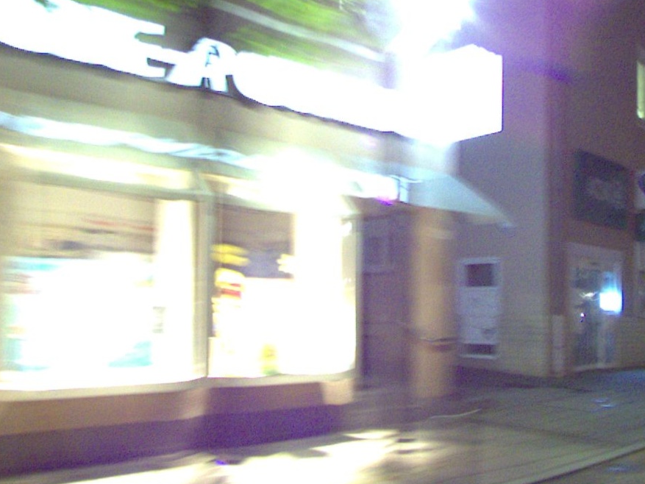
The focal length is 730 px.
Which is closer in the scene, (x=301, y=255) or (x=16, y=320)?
(x=16, y=320)

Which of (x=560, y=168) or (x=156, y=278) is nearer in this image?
(x=156, y=278)

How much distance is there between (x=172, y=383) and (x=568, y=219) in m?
11.3

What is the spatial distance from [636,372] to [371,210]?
830cm

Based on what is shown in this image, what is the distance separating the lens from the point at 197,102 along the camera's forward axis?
116 inches

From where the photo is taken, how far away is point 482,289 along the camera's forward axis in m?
16.0

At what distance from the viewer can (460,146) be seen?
54.4 ft

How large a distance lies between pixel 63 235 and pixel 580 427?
722 cm

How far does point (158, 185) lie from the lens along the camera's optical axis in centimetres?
670

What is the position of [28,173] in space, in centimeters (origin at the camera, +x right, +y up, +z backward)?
(-241, 53, -594)

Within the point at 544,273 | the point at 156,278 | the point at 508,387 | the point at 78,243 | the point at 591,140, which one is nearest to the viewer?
the point at 156,278

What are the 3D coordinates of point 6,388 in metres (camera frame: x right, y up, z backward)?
(-2.65, -1.18, -5.93)

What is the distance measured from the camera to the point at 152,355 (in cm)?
681

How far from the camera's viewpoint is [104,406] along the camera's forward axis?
21.4 feet

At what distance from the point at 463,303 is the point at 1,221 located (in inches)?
466

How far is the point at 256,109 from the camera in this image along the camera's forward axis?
297cm

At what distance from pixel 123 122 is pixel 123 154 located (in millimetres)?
614

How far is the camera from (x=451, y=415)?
372 inches

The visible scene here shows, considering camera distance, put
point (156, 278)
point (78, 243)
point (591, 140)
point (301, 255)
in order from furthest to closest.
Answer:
1. point (591, 140)
2. point (78, 243)
3. point (301, 255)
4. point (156, 278)

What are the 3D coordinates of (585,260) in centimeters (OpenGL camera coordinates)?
(579, -42, -1640)

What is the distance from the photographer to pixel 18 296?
5.79 m

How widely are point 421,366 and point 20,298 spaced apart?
17.7 feet

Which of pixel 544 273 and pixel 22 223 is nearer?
pixel 22 223
